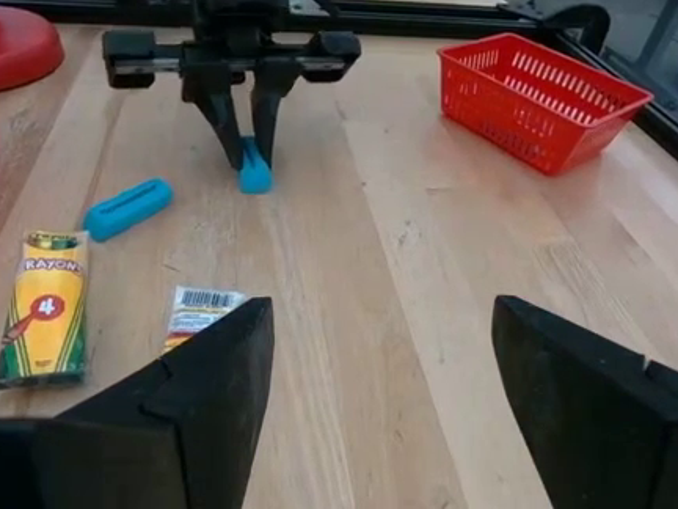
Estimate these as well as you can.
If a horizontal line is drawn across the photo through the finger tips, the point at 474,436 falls below it.
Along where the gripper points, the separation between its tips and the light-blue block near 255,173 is 25.4 cm.
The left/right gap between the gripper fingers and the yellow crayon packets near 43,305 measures 15.2 cm to the left.
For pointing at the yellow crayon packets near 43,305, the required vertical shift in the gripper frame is down.
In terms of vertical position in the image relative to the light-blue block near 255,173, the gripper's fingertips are further down.
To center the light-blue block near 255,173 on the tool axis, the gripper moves 6.7 cm to the left and 3.3 cm down.
